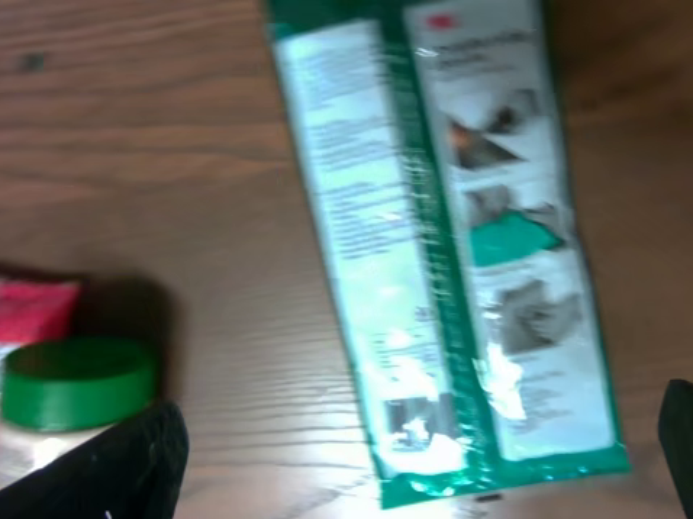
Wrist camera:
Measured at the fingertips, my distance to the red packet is 10.4 in.
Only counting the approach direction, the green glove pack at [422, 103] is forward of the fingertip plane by 6.7 in.
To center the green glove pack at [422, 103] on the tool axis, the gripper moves 0.2 in to the right and 1.7 in up.
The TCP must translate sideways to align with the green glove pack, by 0.2 in to the right.
